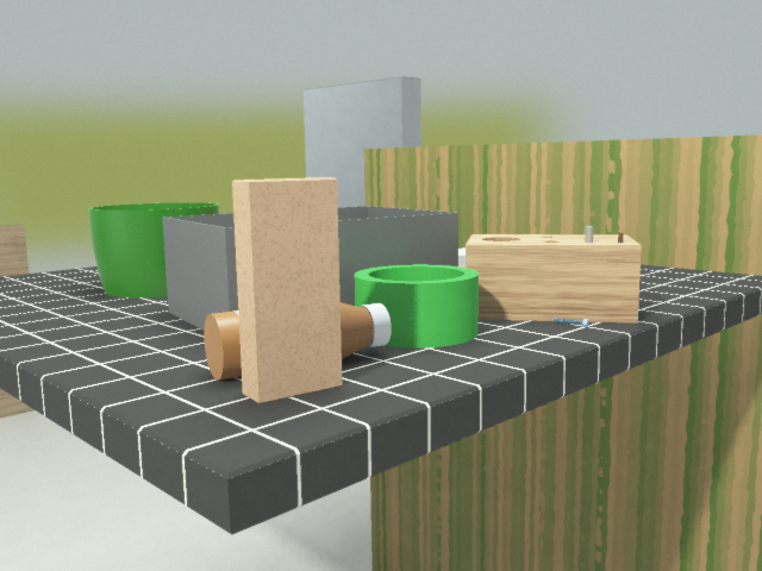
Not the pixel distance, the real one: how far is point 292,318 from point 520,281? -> about 26.1 centimetres
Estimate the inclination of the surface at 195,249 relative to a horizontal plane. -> about 90°
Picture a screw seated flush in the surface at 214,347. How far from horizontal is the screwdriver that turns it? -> about 0°
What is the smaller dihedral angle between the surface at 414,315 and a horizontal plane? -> about 90°
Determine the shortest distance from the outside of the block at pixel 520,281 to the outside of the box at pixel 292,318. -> about 20.2 centimetres
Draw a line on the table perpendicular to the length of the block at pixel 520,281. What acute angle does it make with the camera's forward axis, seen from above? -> about 10°
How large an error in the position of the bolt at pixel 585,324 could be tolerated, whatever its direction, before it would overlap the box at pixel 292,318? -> about 23.0 centimetres
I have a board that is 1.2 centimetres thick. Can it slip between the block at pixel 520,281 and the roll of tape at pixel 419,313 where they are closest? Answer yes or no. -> yes
